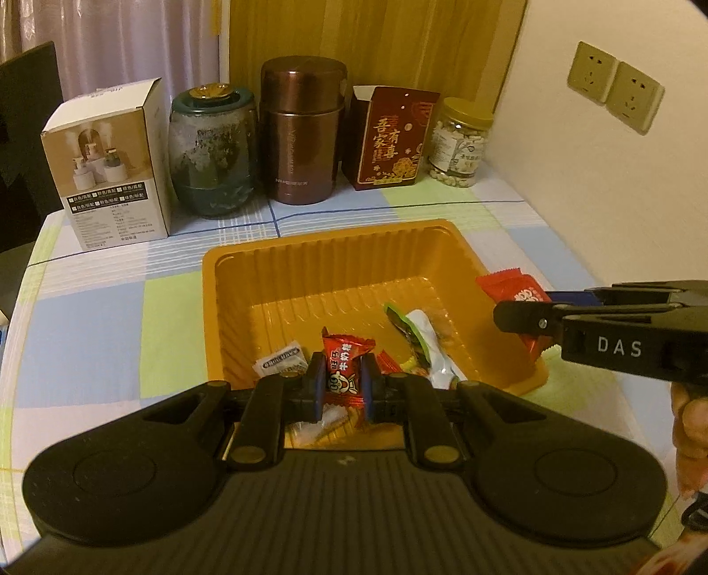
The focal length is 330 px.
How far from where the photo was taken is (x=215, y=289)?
10.61 inches

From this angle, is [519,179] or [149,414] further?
[519,179]

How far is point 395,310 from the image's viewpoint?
31.4 centimetres

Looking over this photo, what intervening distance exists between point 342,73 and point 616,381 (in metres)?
0.534

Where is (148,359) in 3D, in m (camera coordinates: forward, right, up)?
(0.274, -0.192, -0.077)

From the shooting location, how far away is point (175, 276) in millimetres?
345

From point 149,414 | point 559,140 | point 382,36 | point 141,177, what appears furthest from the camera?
point 559,140

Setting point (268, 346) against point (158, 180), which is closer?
point (268, 346)

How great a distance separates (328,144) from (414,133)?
0.132 m

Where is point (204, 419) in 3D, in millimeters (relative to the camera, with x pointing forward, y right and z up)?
(71, -35, -34)

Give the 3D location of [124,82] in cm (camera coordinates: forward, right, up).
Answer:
(86.8, -83.6, 74.6)

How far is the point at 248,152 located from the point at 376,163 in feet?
0.616

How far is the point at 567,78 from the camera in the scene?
382 millimetres

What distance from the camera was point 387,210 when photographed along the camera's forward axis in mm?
472

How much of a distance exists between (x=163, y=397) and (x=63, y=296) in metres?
0.205

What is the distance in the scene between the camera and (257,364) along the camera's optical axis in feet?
0.912

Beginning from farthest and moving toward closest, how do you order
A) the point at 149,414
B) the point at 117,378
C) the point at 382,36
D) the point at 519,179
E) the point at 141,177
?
the point at 519,179 > the point at 382,36 > the point at 141,177 > the point at 117,378 > the point at 149,414

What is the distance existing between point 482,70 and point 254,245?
0.523m

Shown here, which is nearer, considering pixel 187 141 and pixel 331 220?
pixel 187 141

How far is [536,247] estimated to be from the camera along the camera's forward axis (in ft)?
1.525

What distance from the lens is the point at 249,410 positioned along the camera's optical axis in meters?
0.078

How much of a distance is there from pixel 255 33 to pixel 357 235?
312 millimetres

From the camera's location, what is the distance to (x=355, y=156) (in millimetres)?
462
